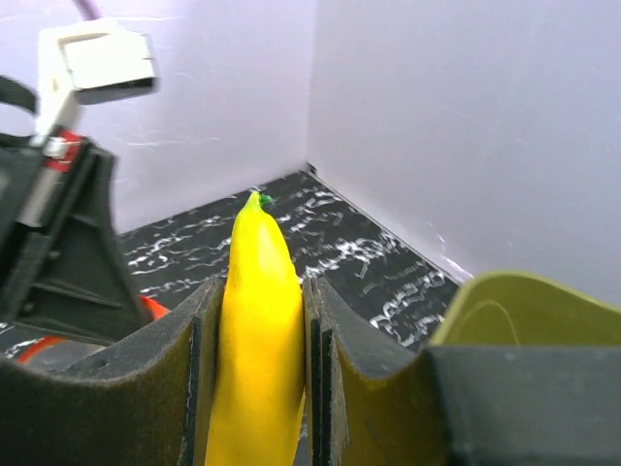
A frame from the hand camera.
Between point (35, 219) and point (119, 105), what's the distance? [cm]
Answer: 49.4
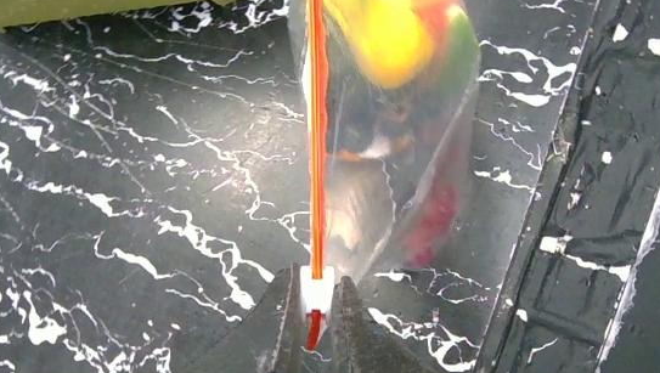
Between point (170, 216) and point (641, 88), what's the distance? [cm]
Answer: 38.1
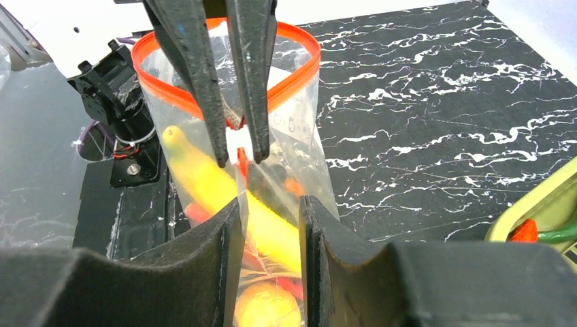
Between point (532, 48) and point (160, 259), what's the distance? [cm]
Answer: 77.1
